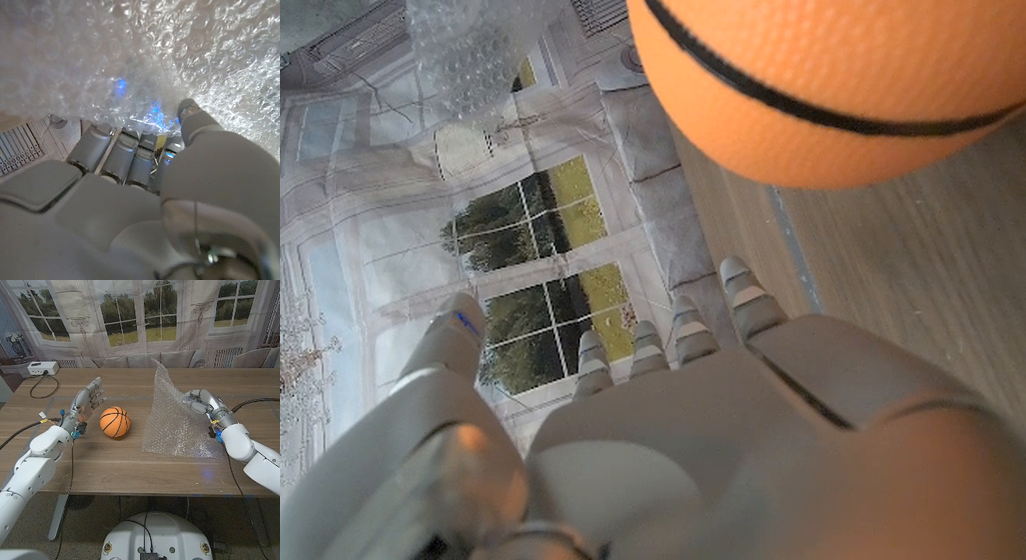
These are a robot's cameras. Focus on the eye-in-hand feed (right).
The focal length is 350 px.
What's the straight distance from the point at (537, 176) over to the ball at (854, 86) (centimeters)? No need to be exact. Reply in plain English.
=> From the point at (537, 176) to the ball at (854, 86) it is 59 centimeters.
Pick the nearer of the point at (759, 206) and the point at (813, 196). Reply in plain English.
=> Of the point at (759, 206) and the point at (813, 196), the lower depth value goes to the point at (813, 196).
I'd like the distance from the camera to the ball at (854, 86). Measure in centimeters. No need to be exact. Reply in plain English.
=> The ball at (854, 86) has a depth from the camera of 7 centimeters.
whats closer to the camera the point at (611, 52) or the point at (300, 46)
Reply in plain English.
=> Of the point at (300, 46) and the point at (611, 52), the one nearer the lens is the point at (611, 52).
